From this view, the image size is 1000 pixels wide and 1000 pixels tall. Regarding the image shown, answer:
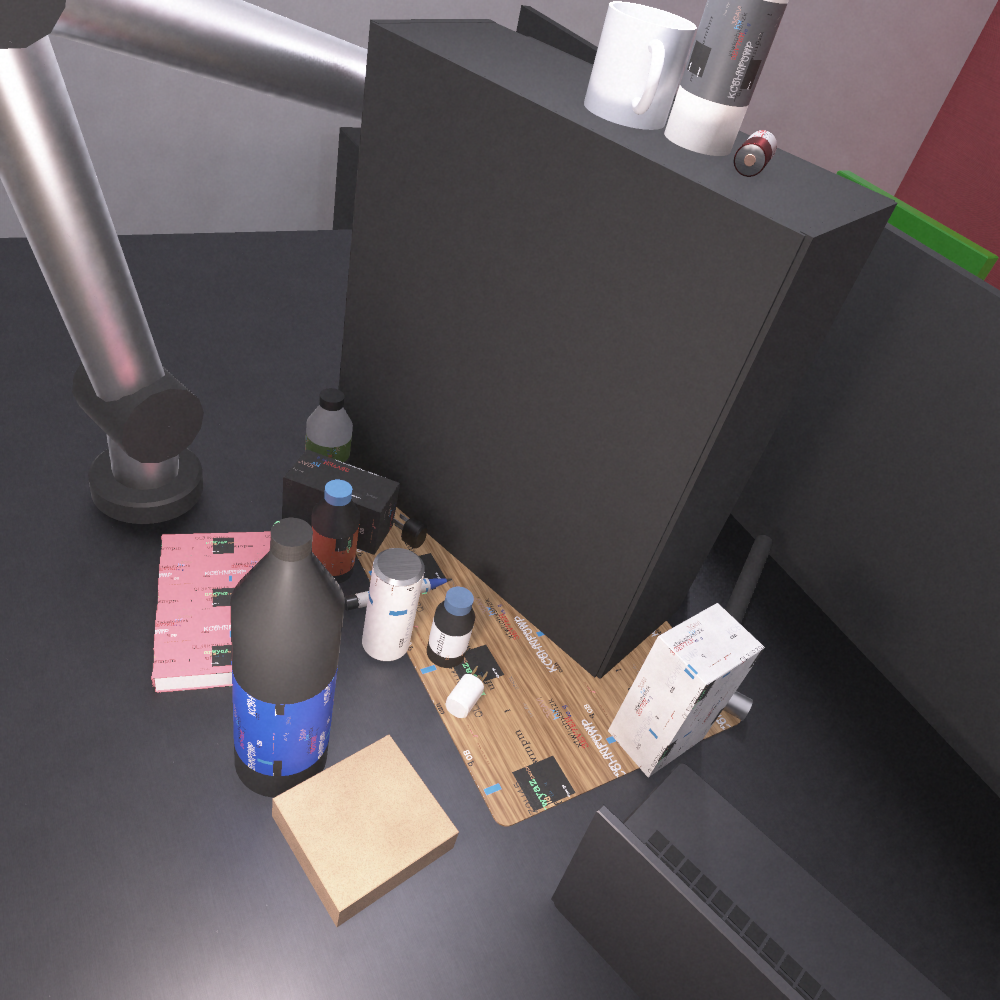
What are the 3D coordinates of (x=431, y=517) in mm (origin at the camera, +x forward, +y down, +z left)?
(1033, 22, 88)

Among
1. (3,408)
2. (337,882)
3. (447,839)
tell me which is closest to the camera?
(337,882)

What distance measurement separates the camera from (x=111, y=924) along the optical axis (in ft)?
2.142

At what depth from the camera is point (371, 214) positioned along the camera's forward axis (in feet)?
2.911

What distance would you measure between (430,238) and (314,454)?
1.044 ft

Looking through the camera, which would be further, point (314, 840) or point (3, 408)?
point (3, 408)

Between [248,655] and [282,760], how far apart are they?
0.471 ft

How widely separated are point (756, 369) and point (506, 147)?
30.2 centimetres

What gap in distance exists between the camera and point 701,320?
663mm

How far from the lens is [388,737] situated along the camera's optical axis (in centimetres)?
78.9

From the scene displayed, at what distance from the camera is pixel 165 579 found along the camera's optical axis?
34.89 inches

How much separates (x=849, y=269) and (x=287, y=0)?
2.581 metres

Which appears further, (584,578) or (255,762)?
(584,578)

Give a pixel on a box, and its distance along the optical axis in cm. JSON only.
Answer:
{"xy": [363, 827], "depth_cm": 71.8}

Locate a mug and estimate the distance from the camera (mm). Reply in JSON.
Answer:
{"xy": [638, 65], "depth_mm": 663}

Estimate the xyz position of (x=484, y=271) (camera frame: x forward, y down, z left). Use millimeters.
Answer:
(806, -229, 16)

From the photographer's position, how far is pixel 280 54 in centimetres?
78.8

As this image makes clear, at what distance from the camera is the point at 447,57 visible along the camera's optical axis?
0.741 m

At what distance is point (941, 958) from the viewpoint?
77.4 centimetres
